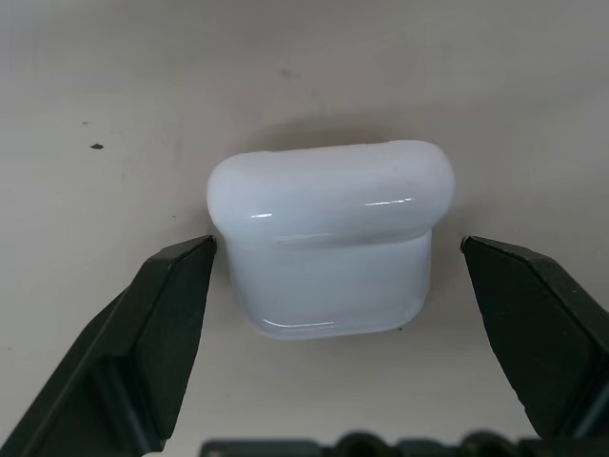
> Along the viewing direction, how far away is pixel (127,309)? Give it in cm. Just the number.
6.5
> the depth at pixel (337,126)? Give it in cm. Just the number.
9.0
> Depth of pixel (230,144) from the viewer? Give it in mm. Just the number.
90
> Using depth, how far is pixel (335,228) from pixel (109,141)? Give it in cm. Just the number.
5.8
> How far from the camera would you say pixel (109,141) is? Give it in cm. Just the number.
8.9
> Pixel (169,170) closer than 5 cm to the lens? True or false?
false
